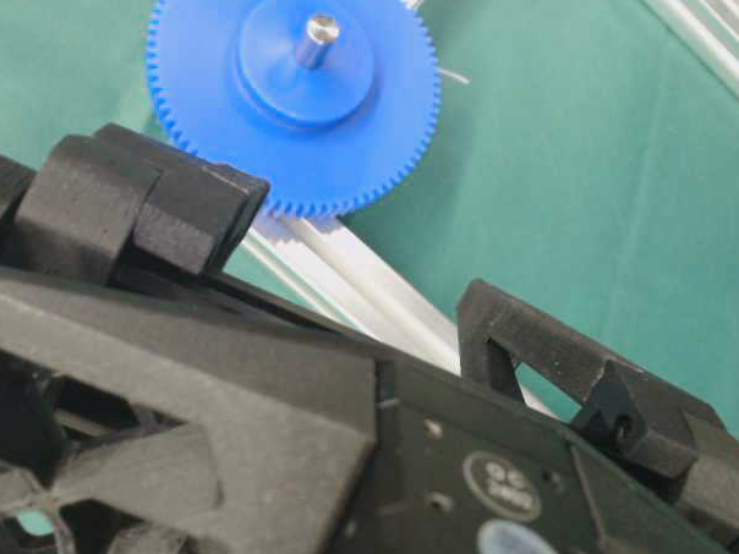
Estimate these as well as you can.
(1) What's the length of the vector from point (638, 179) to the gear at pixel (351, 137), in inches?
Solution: about 5.8 in
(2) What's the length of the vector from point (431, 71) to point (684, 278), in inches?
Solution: about 6.1 in
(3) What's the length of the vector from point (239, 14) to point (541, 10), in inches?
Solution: about 6.0 in
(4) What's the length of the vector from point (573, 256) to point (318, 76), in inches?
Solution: about 5.6 in
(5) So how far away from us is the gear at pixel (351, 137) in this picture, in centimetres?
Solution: about 31.7 cm
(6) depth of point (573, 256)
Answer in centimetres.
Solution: about 36.1 cm
